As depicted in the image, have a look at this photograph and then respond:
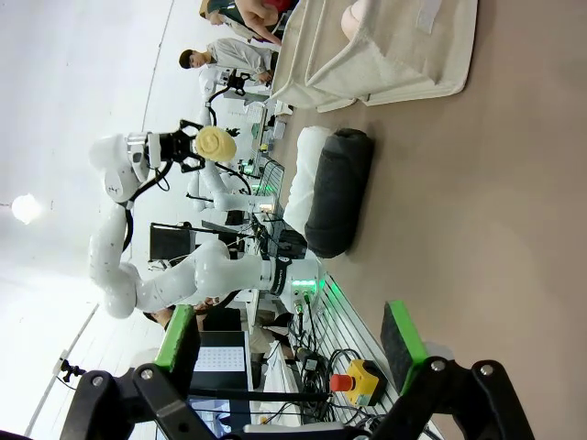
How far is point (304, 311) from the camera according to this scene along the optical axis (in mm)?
1068

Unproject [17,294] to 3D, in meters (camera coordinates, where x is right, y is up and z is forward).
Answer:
(-3.342, -0.826, 2.964)

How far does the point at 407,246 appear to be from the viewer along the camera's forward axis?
389mm

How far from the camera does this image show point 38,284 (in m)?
3.328

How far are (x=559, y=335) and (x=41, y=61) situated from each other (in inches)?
209.28

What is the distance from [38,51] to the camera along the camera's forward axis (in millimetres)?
3161

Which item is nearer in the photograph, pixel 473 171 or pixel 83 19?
pixel 473 171

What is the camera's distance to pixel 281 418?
1064 mm

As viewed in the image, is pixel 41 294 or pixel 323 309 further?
pixel 41 294

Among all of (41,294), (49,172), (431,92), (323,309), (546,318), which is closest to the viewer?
(546,318)

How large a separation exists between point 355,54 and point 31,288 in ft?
14.795

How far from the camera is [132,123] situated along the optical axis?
3802mm

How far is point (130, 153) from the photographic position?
0.726 meters

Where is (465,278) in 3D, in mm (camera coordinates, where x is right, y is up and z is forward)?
(162, -49, 284)

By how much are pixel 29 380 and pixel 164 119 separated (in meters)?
3.373

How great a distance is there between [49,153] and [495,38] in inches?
191.34

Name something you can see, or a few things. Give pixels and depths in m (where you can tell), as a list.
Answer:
- white towel [304, 174]: 0.663 m
- dark grey towel [337, 189]: 0.505 m
- pale pink towel [358, 16]

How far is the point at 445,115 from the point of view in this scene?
0.340 m
